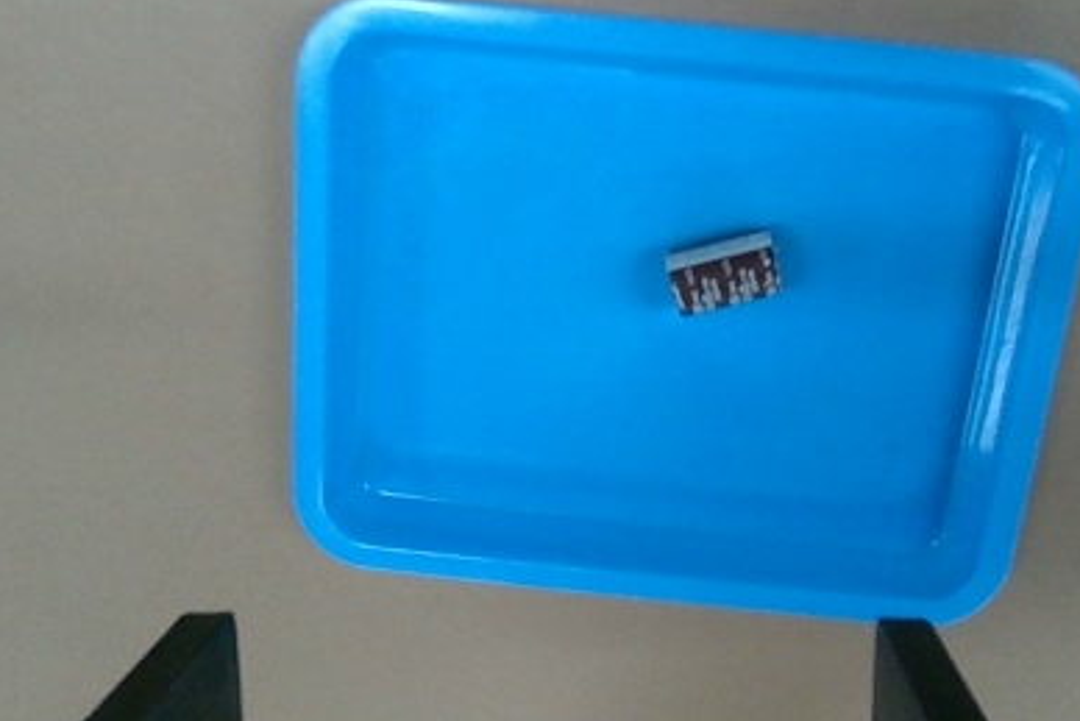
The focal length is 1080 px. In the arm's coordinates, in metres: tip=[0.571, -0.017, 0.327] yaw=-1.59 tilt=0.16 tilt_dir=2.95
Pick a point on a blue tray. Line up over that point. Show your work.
Blue tray: pixel (513, 413)
Where the gripper would land: (621, 226)
Offset right in the image ≈ -0.052 m
Offset up in the image ≈ -0.090 m
Image right, in the arm's axes = (cos(yaw), sin(yaw)) = (cos(-1.59), sin(-1.59)) = (-0.019, -1.000)
Image up, in the arm's axes = (-sin(yaw), cos(yaw)) = (1.000, -0.019)
Move = offset right * image right + offset up * image up = -0.052 * (-0.019, -1.000) + (-0.090) * (1.000, -0.019) = (-0.089, 0.054) m
New position = tip + move = (0.571, -0.017) + (-0.089, 0.054) = (0.482, 0.037) m
Distance to move = sqrt((-0.089)^2 + 0.054^2) = 0.104 m
Already lined up (within 0.02 m)? 0.104 >= 0.02, so no
